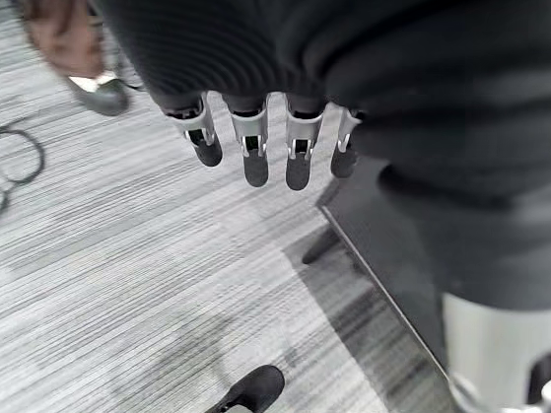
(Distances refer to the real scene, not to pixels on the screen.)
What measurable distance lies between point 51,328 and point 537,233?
0.687m

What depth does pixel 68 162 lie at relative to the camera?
2.194 ft

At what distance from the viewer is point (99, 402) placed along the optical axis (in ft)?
1.678

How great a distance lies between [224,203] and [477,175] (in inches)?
25.98

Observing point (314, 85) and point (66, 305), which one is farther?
point (66, 305)

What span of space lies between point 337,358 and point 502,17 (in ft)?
2.183

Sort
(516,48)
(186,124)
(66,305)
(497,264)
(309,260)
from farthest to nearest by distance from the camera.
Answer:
(309,260), (66,305), (186,124), (497,264), (516,48)

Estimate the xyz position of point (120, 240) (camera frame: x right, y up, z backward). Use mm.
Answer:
(-308, -68, -624)

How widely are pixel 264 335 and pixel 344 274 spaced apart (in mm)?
225

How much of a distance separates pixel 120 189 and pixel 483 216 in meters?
0.708

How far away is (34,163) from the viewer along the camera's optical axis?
655mm

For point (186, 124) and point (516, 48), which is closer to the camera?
point (516, 48)

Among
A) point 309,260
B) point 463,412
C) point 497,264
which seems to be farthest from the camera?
point 309,260

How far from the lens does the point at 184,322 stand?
58.3cm

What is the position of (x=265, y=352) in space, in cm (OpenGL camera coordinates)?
(-1.9, -28.6, -59.0)

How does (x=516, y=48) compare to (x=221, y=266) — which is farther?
(x=221, y=266)

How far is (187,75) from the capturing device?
0.260ft

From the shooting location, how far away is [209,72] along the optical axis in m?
0.078

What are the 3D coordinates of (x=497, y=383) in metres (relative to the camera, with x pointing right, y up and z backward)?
(0.060, -0.048, -0.080)

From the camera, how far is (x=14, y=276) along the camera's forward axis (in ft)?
1.848

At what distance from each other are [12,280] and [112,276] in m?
0.164

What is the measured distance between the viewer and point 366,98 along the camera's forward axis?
0.216 ft

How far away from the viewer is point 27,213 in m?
0.611
